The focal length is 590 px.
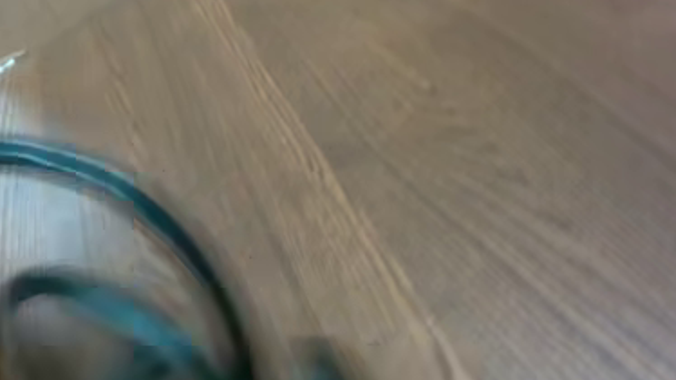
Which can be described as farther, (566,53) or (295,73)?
(295,73)

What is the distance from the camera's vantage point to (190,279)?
50.5cm

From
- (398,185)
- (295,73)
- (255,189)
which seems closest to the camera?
(398,185)

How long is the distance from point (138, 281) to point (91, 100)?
1.011 feet

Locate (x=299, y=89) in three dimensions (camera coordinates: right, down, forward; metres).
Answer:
(-0.042, -0.106, 0.617)

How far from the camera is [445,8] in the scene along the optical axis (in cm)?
63.1

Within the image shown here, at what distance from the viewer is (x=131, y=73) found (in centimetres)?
72.4

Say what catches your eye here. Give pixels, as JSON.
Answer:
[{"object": "dark curved strand", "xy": [132, 198]}]

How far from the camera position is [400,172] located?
1.694 ft

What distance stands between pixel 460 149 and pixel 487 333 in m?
0.163

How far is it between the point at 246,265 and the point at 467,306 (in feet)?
0.589

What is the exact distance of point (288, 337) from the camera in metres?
0.451

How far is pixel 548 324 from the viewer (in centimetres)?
41.3

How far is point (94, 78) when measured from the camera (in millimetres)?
741

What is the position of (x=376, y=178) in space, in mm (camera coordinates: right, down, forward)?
(32, -11, 521)

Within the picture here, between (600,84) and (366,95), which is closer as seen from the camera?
(600,84)

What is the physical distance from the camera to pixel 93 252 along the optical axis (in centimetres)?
55.3

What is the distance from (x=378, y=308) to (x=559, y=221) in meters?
0.145
